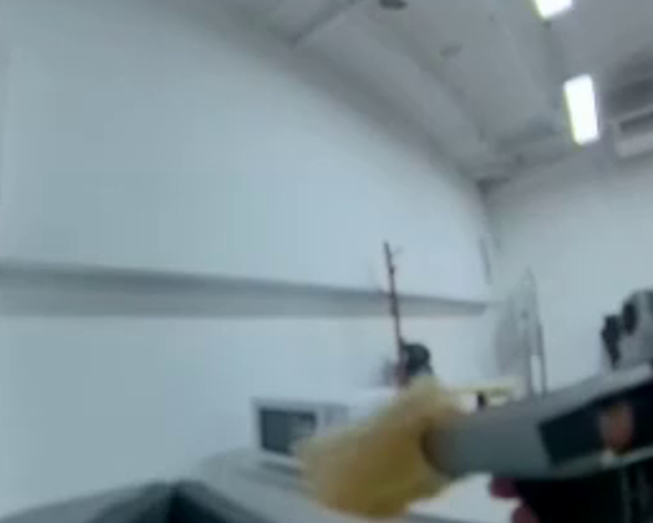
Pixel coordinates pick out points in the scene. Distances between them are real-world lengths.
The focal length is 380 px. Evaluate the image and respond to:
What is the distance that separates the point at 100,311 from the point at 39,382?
0.299m

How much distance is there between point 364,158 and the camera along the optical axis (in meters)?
2.354

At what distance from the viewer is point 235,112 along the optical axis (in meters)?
1.557

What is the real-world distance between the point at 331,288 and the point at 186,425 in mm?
932

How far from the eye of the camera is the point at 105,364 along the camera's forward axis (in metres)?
1.012

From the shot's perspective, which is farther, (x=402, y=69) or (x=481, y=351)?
(x=481, y=351)

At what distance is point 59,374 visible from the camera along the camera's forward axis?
0.888 m

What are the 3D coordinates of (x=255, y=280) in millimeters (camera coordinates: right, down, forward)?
(-263, 71, 1450)

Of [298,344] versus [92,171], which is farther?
[298,344]

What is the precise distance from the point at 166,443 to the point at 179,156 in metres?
1.015

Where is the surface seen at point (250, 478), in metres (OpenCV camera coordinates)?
(-0.210, 0.724, 1.160)

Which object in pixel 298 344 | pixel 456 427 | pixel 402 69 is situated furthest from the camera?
pixel 402 69

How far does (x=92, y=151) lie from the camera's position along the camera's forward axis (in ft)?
3.280

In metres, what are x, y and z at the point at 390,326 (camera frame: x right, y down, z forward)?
(0.397, 0.392, 2.467)

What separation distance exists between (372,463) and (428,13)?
8.724 ft

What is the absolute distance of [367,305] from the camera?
2.288 meters

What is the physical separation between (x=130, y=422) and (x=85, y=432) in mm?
160

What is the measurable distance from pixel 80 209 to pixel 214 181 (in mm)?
548

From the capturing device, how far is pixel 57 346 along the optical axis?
90.0 centimetres

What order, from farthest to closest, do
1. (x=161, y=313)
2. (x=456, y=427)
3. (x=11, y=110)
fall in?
(x=161, y=313) → (x=11, y=110) → (x=456, y=427)

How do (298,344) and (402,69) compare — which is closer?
(298,344)

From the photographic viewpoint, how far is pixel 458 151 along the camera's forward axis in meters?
3.674

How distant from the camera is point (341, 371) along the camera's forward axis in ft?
6.518
